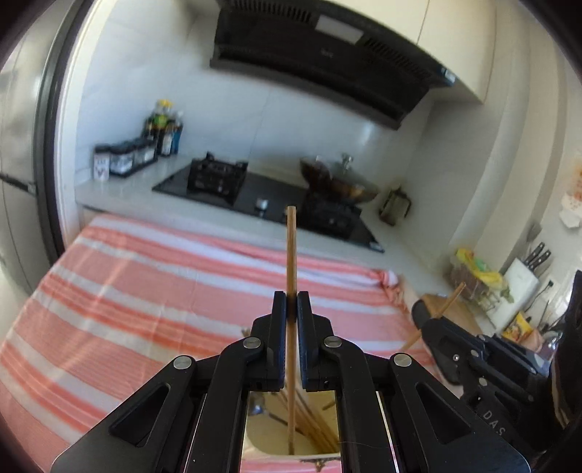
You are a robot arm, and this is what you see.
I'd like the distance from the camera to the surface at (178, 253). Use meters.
0.457 meters.
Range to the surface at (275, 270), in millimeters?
514 millimeters.
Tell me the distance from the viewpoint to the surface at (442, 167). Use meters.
0.780 meters.
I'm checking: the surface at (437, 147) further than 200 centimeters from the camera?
Nope.
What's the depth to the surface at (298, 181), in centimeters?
103.6 centimeters.
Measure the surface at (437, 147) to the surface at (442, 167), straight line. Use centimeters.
12.4 centimeters.
